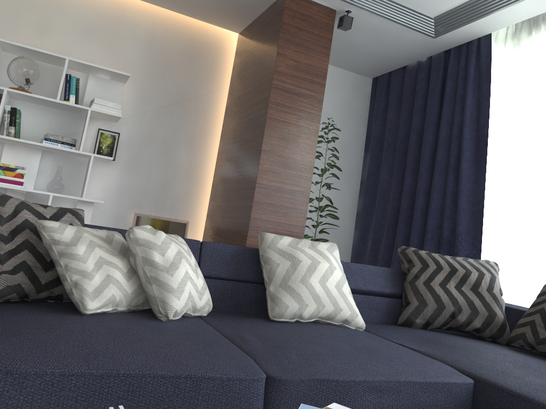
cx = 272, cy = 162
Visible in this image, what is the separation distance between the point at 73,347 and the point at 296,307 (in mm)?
1045

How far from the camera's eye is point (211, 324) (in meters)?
1.89

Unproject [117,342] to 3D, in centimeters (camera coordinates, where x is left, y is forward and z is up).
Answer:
(44, 134, -51)

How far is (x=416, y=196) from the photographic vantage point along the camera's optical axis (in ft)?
13.7

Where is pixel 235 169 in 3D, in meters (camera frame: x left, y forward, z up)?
(0.30, 3.85, -0.06)

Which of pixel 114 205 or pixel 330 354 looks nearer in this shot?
pixel 330 354

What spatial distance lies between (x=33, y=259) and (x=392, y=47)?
359cm

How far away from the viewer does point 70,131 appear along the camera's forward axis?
3.98m

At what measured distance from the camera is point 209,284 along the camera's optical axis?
7.16 ft

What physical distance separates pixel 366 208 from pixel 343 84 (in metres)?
1.34

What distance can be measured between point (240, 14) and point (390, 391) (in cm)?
342

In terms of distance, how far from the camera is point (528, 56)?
11.8 ft

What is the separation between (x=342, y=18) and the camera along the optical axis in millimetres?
3806

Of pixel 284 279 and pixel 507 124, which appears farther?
pixel 507 124

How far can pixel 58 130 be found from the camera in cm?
394

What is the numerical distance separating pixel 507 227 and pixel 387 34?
187cm

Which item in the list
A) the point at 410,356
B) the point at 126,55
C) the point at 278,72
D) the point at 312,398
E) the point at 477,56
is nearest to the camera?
the point at 312,398

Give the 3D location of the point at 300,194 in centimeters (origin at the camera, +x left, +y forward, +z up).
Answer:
(-21, 355, -24)

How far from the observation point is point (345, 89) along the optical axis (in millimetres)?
5067

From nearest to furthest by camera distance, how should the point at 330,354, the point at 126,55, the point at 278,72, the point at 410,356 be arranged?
1. the point at 330,354
2. the point at 410,356
3. the point at 278,72
4. the point at 126,55

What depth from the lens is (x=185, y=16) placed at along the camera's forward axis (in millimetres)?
4488

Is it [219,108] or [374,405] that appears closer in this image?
[374,405]

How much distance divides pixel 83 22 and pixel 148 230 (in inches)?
115
